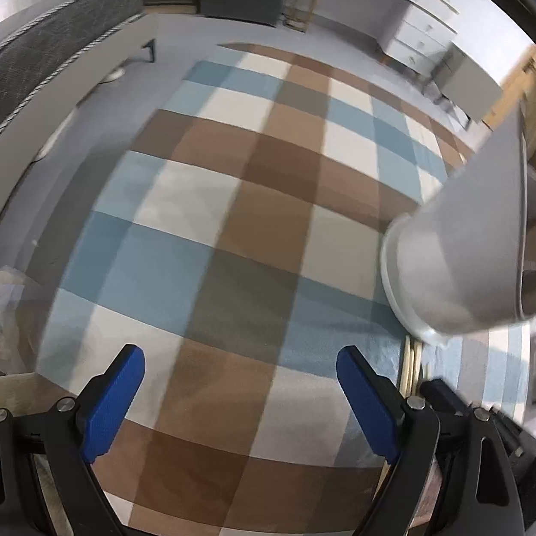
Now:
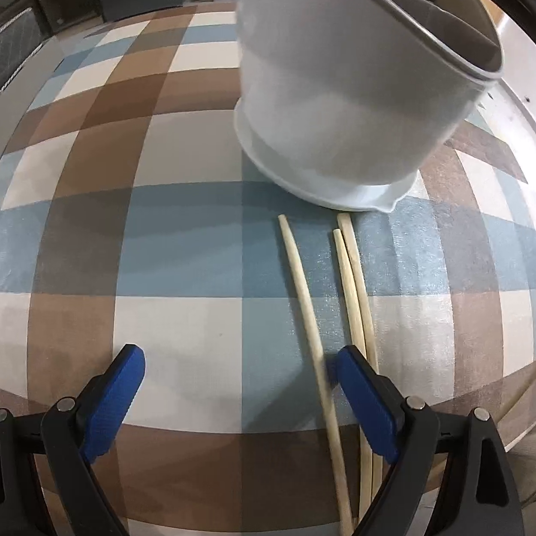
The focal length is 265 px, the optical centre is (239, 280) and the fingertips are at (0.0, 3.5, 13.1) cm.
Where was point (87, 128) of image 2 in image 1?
[248, 181]
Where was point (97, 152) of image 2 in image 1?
[262, 218]
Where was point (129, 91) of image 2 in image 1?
[286, 157]
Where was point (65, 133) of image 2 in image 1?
[222, 172]
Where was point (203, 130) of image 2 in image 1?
[354, 243]
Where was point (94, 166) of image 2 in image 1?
[262, 235]
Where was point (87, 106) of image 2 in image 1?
[245, 151]
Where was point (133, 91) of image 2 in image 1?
[290, 159]
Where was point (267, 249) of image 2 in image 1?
[378, 355]
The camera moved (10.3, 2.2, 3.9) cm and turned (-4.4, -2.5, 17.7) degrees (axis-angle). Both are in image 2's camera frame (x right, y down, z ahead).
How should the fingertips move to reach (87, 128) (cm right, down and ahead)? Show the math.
Same point in image 1: (248, 181)
Lens distortion: too large to triangulate
Depth ≈ 14.8 cm
Right of the camera ≈ -11.3 cm
Down from the camera ≈ -11.2 cm
Offset = (right, down, depth) - fingertips = (-11.3, -11.2, 14.8) - (0.0, 3.5, 13.1) = (-11.3, -14.7, 1.7) cm
Would closing now pinch that exact spot? no
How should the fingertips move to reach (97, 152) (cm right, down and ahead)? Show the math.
Same point in image 1: (262, 218)
Lens distortion: too large to triangulate
Depth ≈ 14.1 cm
Right of the camera ≈ -9.3 cm
Down from the camera ≈ -8.4 cm
Offset = (right, down, depth) - fingertips = (-9.3, -8.4, 14.1) - (0.0, 3.5, 13.1) = (-9.3, -11.9, 1.0) cm
Would closing now pinch that exact spot? no
